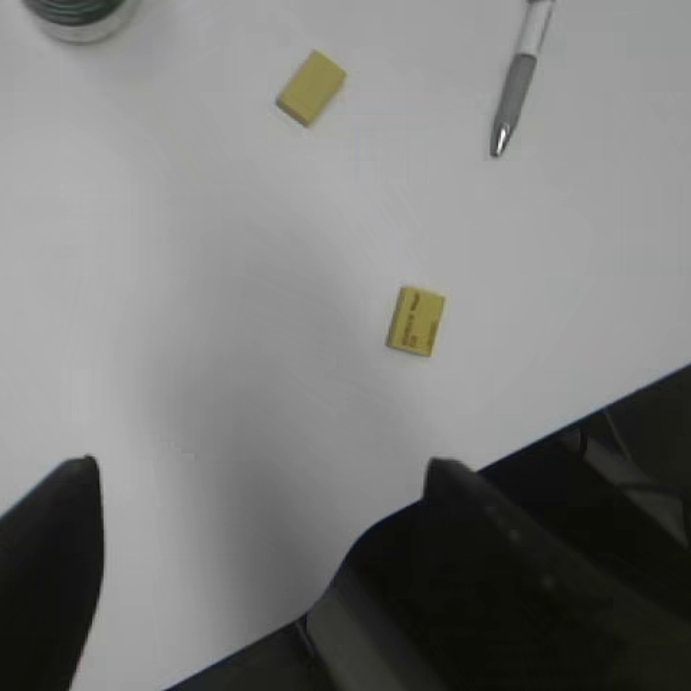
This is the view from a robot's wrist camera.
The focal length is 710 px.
Q1. Question for the scene: gripper goes 0.48 metres ahead in its facing direction — is the yellow eraser at pixel (x=320, y=78) still beyond it? Yes or no?
A1. no

Q2. Question for the scene: gripper goes 0.5 metres ahead in its facing direction — is the bottle still beyond it? Yes or no?
A2. no

Q3. Question for the scene: gripper goes 0.1 metres ahead in its facing direction — is the pen still beyond it? Yes or no?
A3. yes

Q4. To center the bottle on the gripper's axis, what sideways and vertical motion is required? Use a full sentence.
A4. The end effector points straight at the bottle after shifting 0.084 metres left and 0.084 metres up.

Q5. How far is the yellow eraser at pixel (x=320, y=78) displaced sideways from the gripper fingers? Use a full sentence.
A5. The lateral shift required before the jaws line up with the yellow eraser at pixel (x=320, y=78) is 0.033 metres right.

Q6. Sideways and up-down adjustment to point the claw at the pen? Use a full sentence.
A6. To face the pen head-on, the hand should translate 0.134 metres right and 0.061 metres up.

